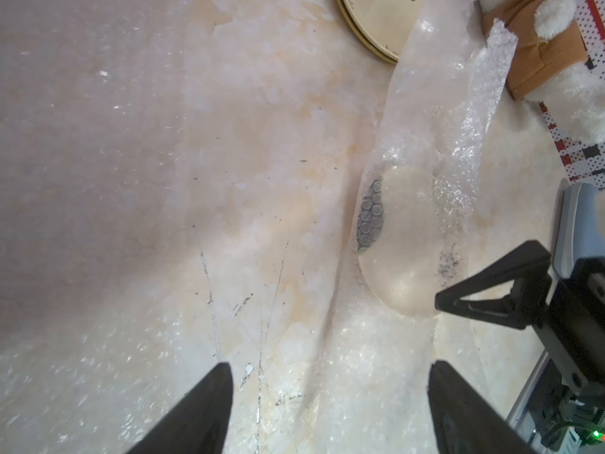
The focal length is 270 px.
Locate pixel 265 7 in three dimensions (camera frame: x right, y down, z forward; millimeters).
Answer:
(-35, -197, 260)

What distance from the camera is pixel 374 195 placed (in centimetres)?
27.3

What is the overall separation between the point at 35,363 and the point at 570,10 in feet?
1.901

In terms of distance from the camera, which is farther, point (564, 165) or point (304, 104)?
point (564, 165)

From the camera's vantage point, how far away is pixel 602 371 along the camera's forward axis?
14.1 centimetres

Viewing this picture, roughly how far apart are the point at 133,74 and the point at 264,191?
122mm

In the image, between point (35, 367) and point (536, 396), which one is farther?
point (536, 396)

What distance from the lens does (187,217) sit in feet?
0.683

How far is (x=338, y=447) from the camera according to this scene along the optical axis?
222 mm

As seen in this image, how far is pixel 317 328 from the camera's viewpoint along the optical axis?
9.10 inches

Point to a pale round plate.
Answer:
(403,246)

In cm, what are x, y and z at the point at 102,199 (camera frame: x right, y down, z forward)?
(-13.2, -1.7, 19.2)

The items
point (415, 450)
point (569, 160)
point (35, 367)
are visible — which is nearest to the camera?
point (35, 367)

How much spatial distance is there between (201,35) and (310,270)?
20.7cm

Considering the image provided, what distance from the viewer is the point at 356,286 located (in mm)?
251

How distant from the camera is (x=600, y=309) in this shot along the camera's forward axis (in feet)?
0.483

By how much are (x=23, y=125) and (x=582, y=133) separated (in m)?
0.556

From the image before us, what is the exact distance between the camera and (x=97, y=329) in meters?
0.181
